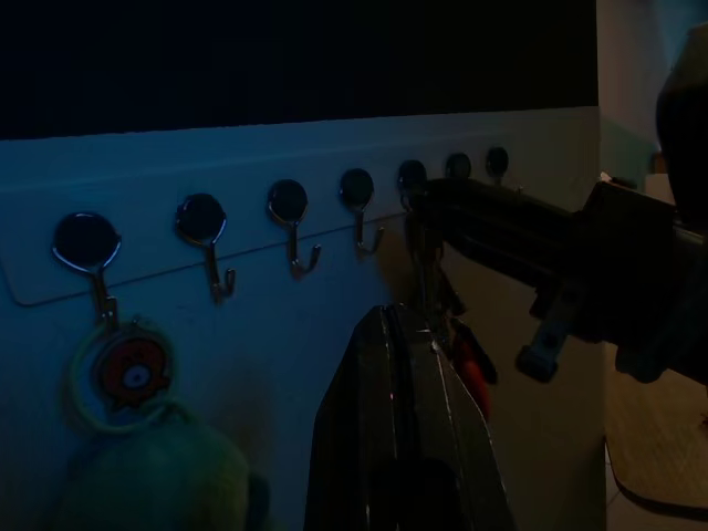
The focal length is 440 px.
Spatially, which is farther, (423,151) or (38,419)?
(423,151)

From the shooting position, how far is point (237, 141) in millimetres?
183

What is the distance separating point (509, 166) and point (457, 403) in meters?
0.270

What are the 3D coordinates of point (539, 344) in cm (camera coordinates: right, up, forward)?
(7.8, -3.3, 18.4)

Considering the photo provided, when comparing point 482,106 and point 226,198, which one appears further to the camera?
point 482,106

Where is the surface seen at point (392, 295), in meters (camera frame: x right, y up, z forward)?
(0.022, -0.017, 0.252)

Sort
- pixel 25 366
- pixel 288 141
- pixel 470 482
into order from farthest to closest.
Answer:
pixel 288 141
pixel 25 366
pixel 470 482

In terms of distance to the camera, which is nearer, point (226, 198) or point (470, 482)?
point (470, 482)

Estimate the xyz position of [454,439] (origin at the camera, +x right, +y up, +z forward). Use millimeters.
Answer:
(16, -28, 70)

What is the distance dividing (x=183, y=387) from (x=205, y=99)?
0.379 feet

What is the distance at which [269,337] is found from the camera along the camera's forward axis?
7.98 inches

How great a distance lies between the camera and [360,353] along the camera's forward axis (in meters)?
0.085

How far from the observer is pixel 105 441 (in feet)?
0.505

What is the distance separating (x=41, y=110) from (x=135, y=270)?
59mm

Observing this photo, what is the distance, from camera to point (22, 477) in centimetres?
14.5

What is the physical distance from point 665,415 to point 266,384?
1.590 ft

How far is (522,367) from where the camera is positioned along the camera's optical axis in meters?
0.189

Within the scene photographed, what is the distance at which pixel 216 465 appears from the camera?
0.500 feet

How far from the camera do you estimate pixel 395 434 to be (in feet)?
0.234

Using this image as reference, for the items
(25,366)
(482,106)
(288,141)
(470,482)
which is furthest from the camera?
(482,106)

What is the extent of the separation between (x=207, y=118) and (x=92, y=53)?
42mm

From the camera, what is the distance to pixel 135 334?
0.523ft

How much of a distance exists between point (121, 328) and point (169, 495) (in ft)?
0.194
